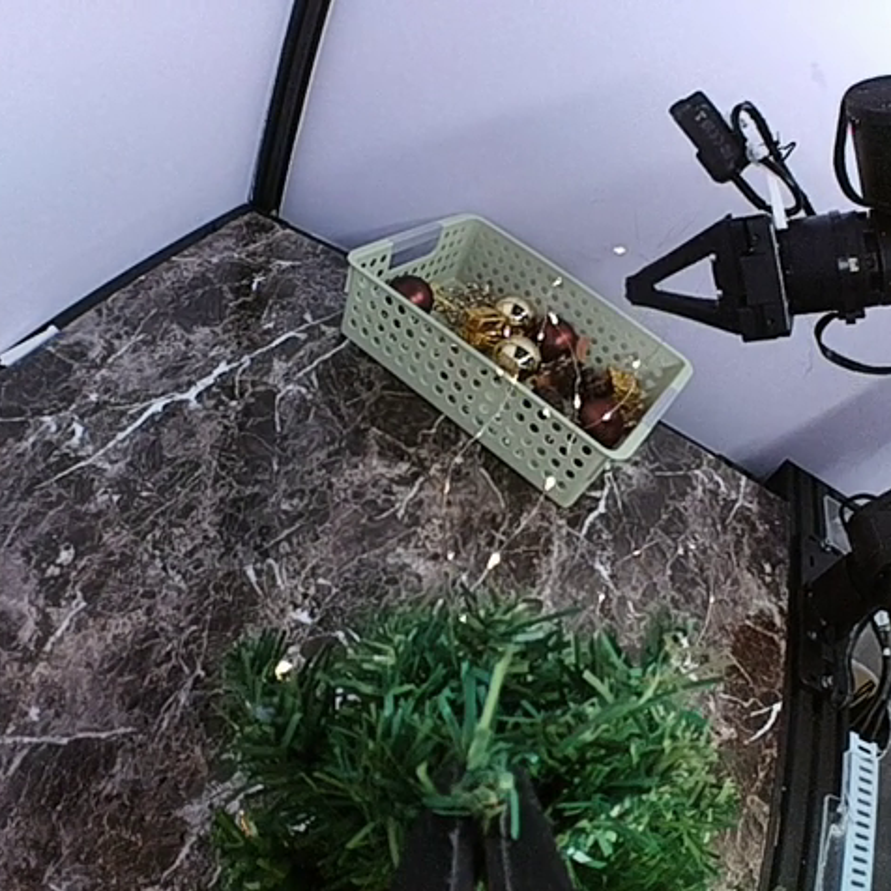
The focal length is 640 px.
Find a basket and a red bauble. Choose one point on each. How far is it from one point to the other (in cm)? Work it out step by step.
Basket: pixel (453, 251), depth: about 68.1 cm
Red bauble: pixel (558, 341), depth: about 64.2 cm
Offset across the image: about 15.1 cm
Depth offset = 68.1 - 64.2 = 3.9 cm
Total distance = sqrt(offset across the image^2 + depth offset^2) = sqrt(15.1^2 + 3.9^2) = 15.6 cm
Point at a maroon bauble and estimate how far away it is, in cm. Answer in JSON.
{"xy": [599, 412], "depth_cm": 57.7}
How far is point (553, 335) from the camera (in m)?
0.644
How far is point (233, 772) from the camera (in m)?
0.317
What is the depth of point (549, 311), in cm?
67.6
